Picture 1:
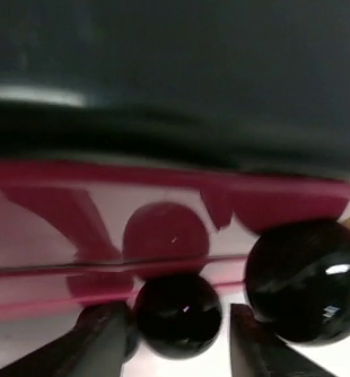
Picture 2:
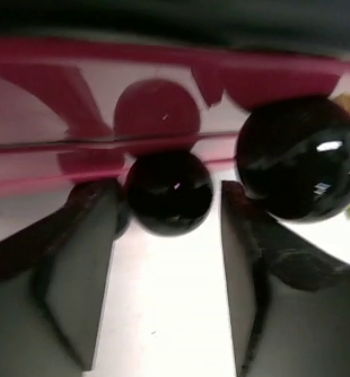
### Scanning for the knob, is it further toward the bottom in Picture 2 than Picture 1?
no

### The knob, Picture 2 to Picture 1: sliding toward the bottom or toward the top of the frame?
toward the bottom

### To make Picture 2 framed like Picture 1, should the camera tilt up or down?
up

